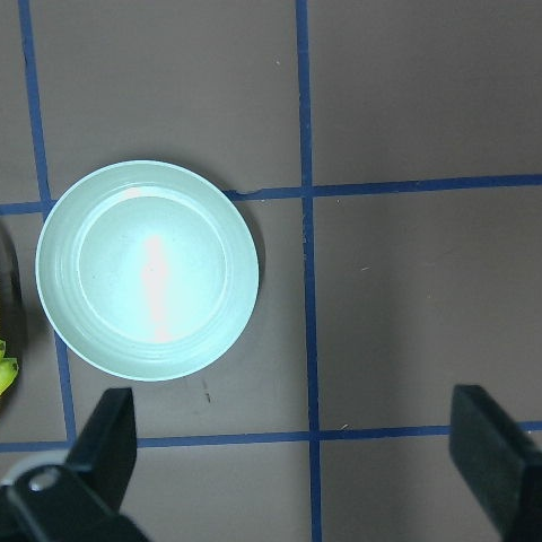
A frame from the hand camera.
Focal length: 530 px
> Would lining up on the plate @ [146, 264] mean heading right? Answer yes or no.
no
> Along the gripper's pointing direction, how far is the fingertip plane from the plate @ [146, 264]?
324 mm
